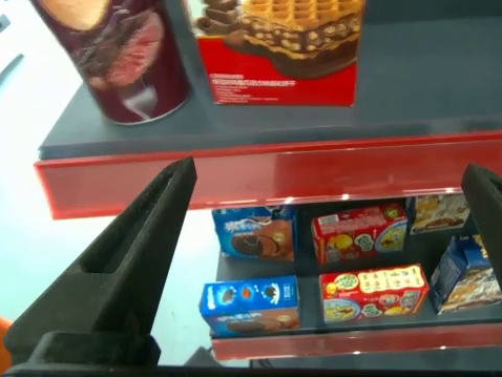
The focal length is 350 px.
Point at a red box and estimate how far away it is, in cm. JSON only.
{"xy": [358, 233], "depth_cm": 51.8}
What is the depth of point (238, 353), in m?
0.510
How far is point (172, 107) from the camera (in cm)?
21.9
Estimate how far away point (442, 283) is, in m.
0.469
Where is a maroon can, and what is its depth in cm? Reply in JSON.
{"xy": [113, 34], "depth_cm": 17.8}
